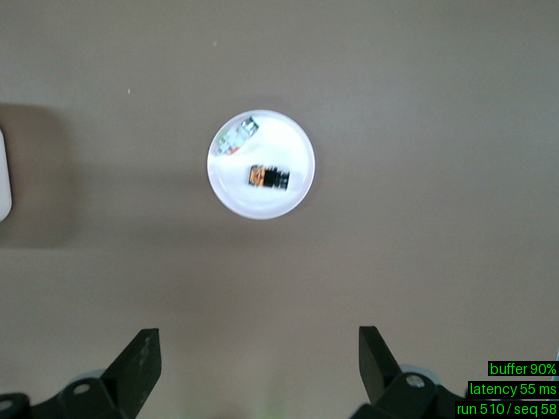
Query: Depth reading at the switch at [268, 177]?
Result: Around 0.590 metres
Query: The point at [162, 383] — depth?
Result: Around 0.679 metres
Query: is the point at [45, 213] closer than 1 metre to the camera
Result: Yes
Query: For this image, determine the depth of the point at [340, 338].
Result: Around 0.660 metres
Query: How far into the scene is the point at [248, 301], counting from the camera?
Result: Around 0.645 metres
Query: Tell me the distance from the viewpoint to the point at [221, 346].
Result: Around 0.663 metres
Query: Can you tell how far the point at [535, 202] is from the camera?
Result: Around 0.608 metres
